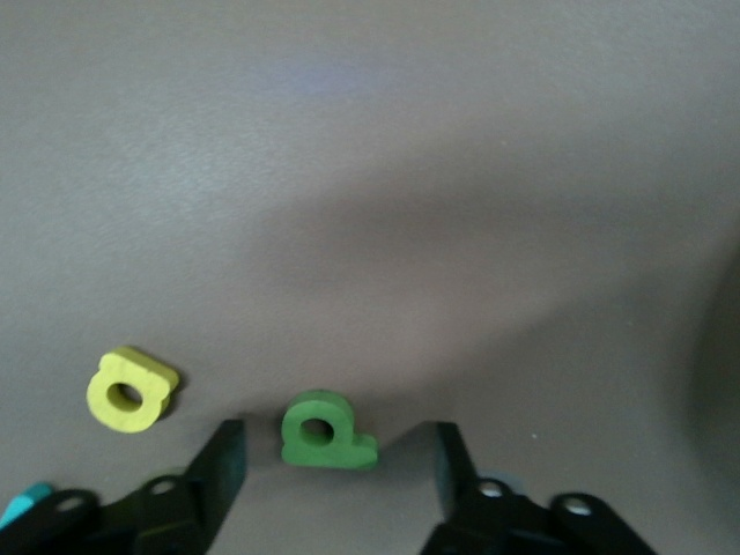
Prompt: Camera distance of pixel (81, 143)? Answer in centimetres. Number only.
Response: 13.8

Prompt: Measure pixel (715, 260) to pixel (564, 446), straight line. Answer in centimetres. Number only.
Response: 7.9

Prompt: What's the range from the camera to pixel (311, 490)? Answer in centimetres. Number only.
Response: 16.0

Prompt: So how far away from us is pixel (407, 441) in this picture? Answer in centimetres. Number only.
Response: 15.6

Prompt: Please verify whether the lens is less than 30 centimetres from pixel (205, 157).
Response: yep

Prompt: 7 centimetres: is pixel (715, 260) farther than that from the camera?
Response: yep

